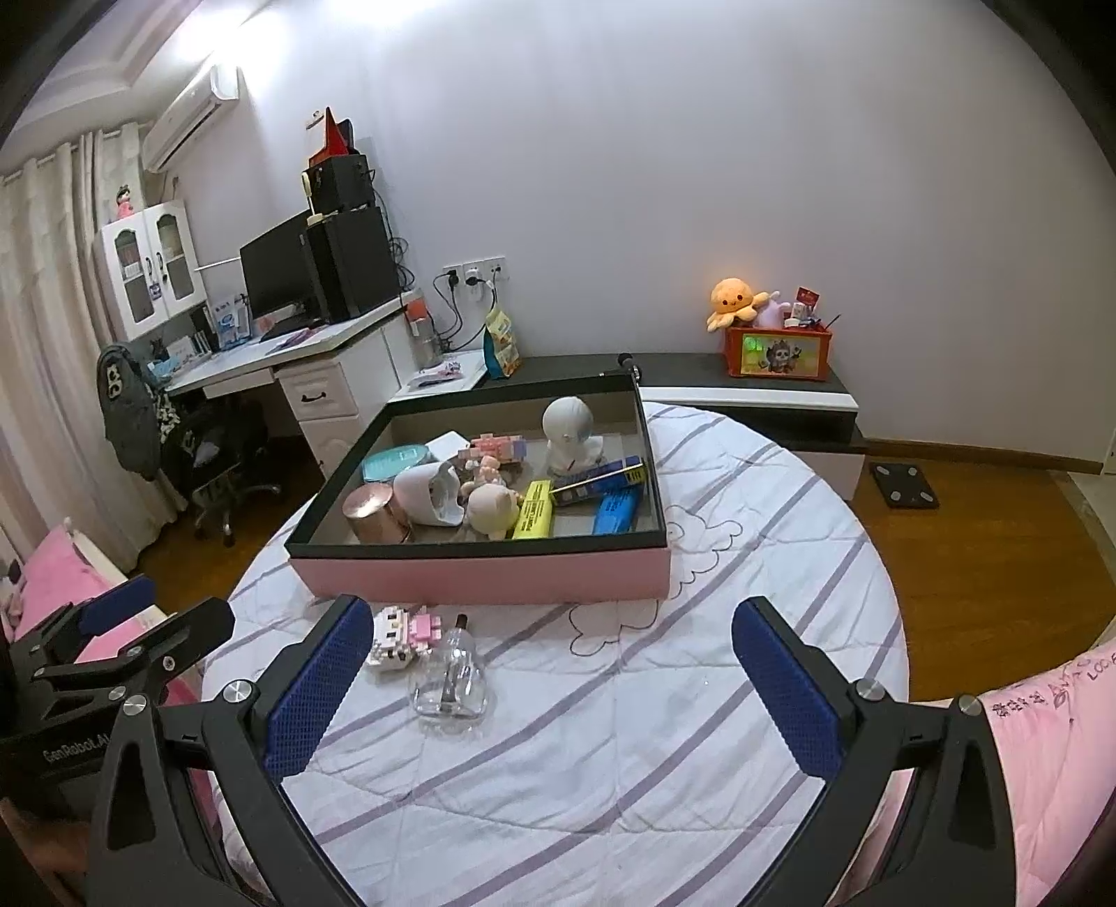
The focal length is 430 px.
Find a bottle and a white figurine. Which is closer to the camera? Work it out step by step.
Bottle: at (447, 688), depth ≈ 23.6 cm
White figurine: at (494, 505), depth ≈ 31.7 cm
Comparison: 23.6 < 31.7
Closer to the camera: bottle
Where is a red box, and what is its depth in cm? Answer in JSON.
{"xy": [792, 351], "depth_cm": 109.1}
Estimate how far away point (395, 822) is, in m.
0.164
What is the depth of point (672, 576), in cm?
28.3
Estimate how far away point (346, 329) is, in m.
1.134
